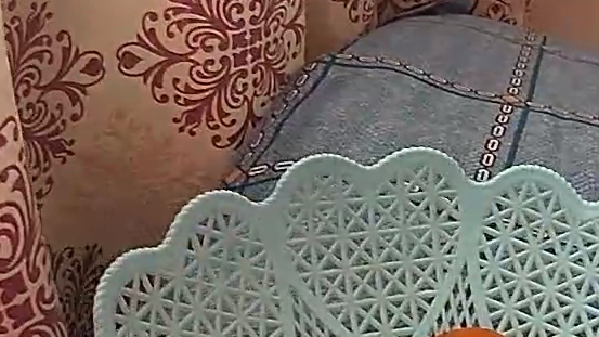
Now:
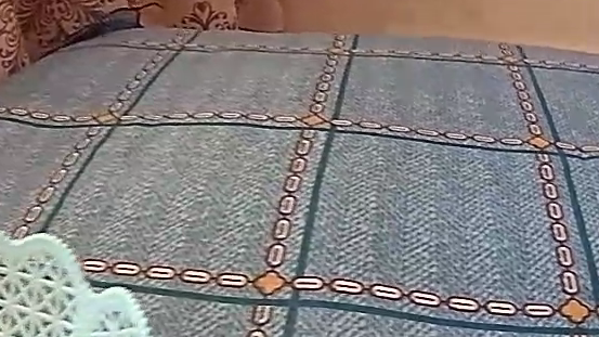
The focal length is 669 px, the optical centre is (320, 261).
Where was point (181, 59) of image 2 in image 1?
[548, 59]
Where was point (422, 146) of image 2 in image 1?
out of view
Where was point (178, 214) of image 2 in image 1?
out of view
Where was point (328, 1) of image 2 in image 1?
[572, 28]
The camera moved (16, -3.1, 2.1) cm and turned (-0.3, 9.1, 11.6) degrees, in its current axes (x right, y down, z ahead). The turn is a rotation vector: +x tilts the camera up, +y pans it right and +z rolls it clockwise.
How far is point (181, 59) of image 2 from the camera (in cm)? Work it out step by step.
In image 1: (548, 59)
Lens distortion: too large to triangulate
Estimated depth ≈ 45.6 cm
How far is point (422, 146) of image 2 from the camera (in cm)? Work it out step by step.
In image 1: out of view, so can't triangulate
Estimated depth ≈ 34.6 cm
